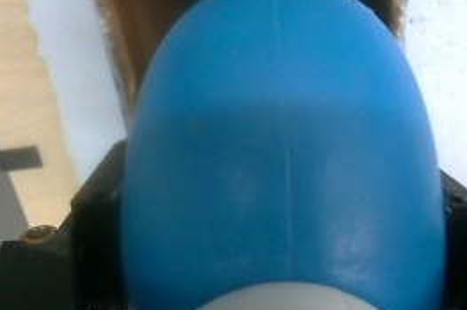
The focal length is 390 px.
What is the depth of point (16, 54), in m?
0.323
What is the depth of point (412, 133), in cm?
6.9
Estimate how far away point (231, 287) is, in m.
0.060
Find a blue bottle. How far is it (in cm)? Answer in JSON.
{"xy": [281, 186], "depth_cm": 6.2}
